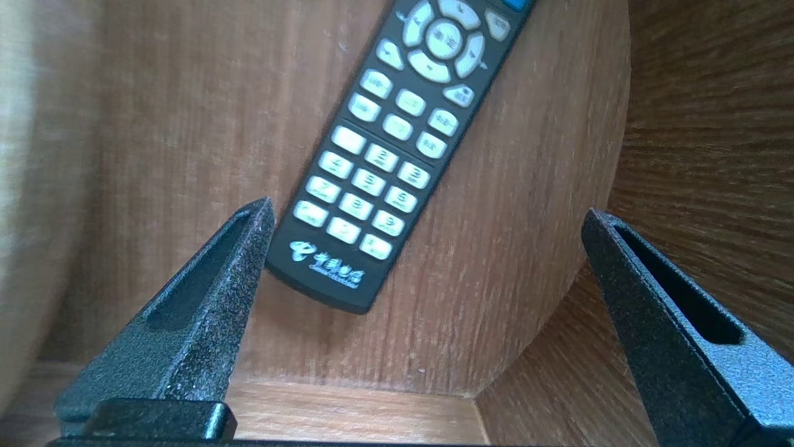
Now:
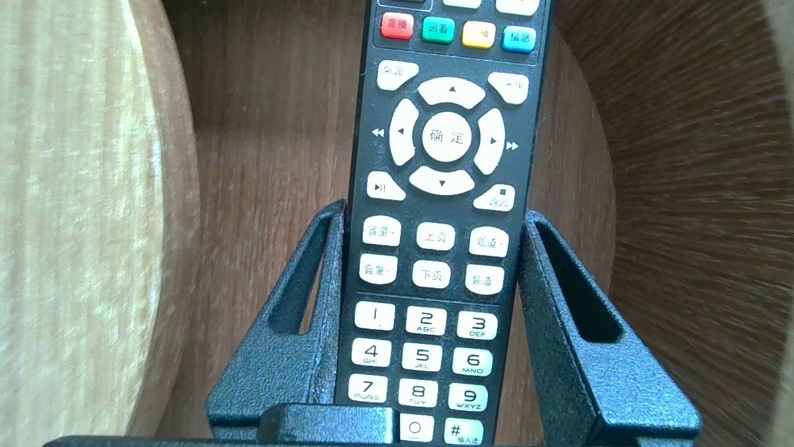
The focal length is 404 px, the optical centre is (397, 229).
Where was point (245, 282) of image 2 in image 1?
[184, 166]
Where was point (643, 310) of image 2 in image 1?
[661, 197]
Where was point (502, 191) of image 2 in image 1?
moved
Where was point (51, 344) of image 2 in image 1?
out of view
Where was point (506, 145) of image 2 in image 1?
moved
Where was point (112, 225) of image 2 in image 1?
out of view
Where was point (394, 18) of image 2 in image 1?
out of view
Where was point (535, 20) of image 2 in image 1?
out of view
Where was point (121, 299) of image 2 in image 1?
out of view
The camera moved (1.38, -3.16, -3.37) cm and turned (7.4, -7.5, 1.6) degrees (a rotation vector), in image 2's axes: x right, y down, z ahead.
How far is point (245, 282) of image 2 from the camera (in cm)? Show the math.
In image 1: (184, 166)
Lens distortion: small
Without the rotation = (184, 166) rotated by (-7.4, 7.5, -1.6) degrees = (249, 226)
Shift in y = 226 - 282 = -56 px
Pixels from centre = 226 - 229 = -3 px
Depth = (focal length · move down - pixels from centre · move ahead) / shift = (404 · (-3.16) - (-3) · (-3.37)) / (-56) = (-1276.64 - 10.11) / (-56) = -1286.75 / (-56) = 23.0 cm
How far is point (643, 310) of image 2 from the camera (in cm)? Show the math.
In image 1: (661, 197)
Lens distortion: small
Without the rotation = (661, 197) rotated by (-7.4, 7.5, -1.6) degrees = (743, 240)
Shift in x = 743 - 643 = 100 px
Pixels from centre = 743 - 397 = 346 px
Depth = (focal length · move right - pixels from centre · move ahead) / shift = (404 · 1.38 - 346 · (-3.37)) / 100 = (557.52 - (-1166.02)) / 100 = 1723.54 / 100 = 17.2 cm
